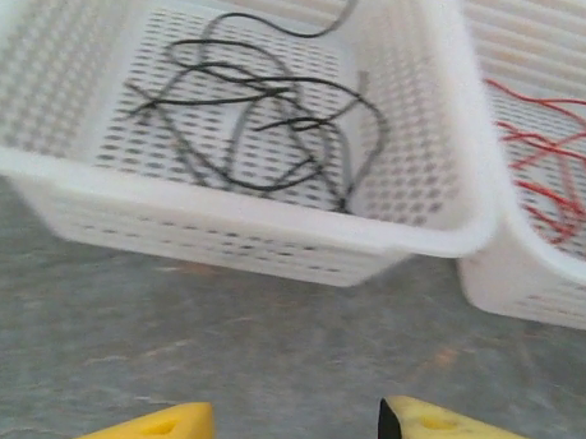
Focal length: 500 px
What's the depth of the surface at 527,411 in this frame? The surface at 527,411 sits about 30.5 centimetres away.
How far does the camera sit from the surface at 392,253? About 25.3 centimetres from the camera.
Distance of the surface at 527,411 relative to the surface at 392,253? 14.9 centimetres
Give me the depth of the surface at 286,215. Close to 21.3 centimetres.
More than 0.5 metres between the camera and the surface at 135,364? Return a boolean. false
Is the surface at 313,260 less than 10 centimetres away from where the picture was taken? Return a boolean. false
